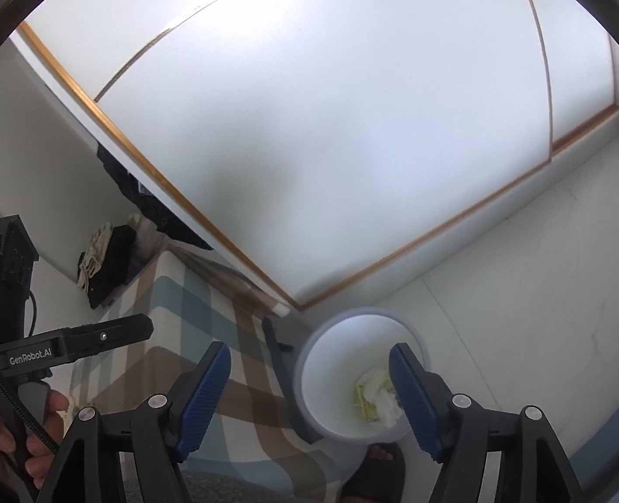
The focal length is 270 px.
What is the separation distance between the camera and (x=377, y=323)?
1.326ft

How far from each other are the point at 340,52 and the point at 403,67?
0.095 m

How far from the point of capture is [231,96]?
0.942 feet

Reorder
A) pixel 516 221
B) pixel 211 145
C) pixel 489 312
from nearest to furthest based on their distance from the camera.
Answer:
pixel 211 145 < pixel 489 312 < pixel 516 221

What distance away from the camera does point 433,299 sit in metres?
0.577

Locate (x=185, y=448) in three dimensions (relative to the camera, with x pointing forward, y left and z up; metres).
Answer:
(0.057, 0.037, -0.057)

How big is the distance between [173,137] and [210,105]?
0.064 meters

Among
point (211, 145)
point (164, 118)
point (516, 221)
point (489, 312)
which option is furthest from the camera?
point (516, 221)

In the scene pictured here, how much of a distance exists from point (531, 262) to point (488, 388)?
1.040ft

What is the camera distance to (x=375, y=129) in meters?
0.363

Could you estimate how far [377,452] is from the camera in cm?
39.2

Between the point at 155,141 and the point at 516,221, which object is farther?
the point at 516,221

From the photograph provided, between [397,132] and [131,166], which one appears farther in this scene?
[397,132]

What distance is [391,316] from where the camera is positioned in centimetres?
37.7

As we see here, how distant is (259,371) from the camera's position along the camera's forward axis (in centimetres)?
42.7

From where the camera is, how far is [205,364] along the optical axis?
0.091m

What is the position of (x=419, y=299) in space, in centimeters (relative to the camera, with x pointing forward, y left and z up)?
(59.4, -26.3, -11.2)

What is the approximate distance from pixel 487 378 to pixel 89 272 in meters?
1.733

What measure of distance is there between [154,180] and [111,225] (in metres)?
1.443

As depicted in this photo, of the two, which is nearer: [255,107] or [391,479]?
[255,107]

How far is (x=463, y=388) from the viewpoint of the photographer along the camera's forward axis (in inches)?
16.68

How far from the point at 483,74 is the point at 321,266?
48.5 cm

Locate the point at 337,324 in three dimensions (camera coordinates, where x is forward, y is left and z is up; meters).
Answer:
(0.405, -0.044, -0.113)
